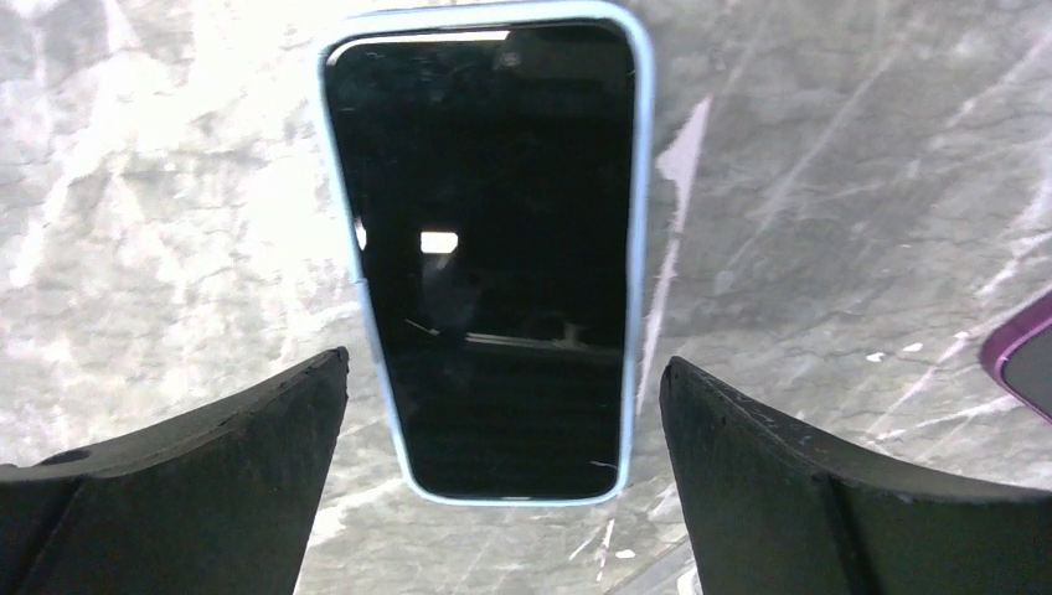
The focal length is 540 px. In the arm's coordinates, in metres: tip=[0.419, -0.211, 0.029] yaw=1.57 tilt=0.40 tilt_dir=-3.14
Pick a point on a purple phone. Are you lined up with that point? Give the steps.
Purple phone: at (1017, 347)
Spot straight below the gripper: (504, 342)
Error right in the picture ≈ 0.146 m
Error up in the picture ≈ 0.005 m
Picture right, in the arm's axes = (cos(yaw), sin(yaw)) = (cos(1.57), sin(1.57)) = (0.001, 1.000)
Picture up, in the arm's axes = (-sin(yaw), cos(yaw)) = (-1.000, 0.001)
Move = error right × picture right + error up × picture up = 0.146 × (0.001, 1.000) + 0.005 × (-1.000, 0.001) = (-0.005, 0.146) m
New position = tip + move = (0.419, -0.211) + (-0.005, 0.146) = (0.414, -0.065) m
Length of the move = √((-0.005)² + 0.146²) = 0.146 m
Lined up (within 0.02 m)? 0.146 ≥ 0.02, so no
